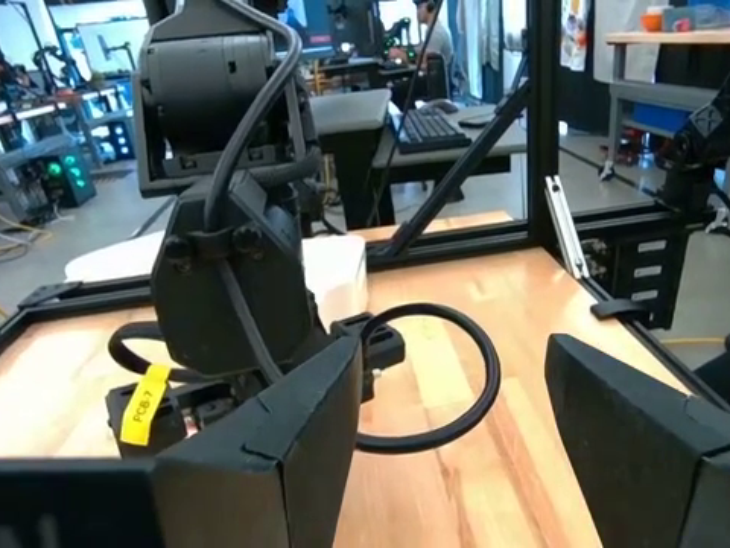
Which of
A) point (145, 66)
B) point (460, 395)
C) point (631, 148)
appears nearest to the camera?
point (145, 66)

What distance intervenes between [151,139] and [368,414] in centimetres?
29.8

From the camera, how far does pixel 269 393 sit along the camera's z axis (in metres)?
0.079

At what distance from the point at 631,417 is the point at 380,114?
3.460 ft

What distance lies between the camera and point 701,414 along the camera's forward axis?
0.064 metres

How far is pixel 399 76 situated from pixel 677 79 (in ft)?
5.687

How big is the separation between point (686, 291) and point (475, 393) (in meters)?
1.989

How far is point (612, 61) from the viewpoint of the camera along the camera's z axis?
3177 mm

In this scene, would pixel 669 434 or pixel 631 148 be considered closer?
pixel 669 434

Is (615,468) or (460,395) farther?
(460,395)

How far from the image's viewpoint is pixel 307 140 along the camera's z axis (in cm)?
24.1

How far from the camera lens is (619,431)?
7.2cm

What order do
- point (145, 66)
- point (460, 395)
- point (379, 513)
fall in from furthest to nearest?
point (460, 395), point (379, 513), point (145, 66)

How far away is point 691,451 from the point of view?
56mm

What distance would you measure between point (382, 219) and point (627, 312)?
607 mm

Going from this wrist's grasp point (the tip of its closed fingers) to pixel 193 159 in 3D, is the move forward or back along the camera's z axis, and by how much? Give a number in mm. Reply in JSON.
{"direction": "forward", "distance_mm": 130}

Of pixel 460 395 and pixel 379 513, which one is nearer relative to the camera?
pixel 379 513

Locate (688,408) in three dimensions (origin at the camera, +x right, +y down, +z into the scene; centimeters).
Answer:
(4.6, 1.9, 6.6)

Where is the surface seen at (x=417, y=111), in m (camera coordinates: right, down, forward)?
(0.149, -0.451, 1.370)

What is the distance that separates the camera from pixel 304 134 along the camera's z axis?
0.240 metres

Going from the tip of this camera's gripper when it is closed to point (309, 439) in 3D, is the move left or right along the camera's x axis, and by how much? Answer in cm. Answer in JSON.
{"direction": "left", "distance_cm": 2.9}

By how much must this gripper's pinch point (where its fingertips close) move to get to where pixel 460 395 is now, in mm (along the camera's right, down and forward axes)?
(67, 91, 338)

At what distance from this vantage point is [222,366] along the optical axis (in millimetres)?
205

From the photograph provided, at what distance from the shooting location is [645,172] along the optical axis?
3457 mm

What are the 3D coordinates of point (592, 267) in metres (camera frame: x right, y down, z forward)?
(0.354, -0.011, 0.735)

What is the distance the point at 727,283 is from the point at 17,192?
16.163 feet

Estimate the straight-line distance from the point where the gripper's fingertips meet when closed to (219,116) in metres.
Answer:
0.181
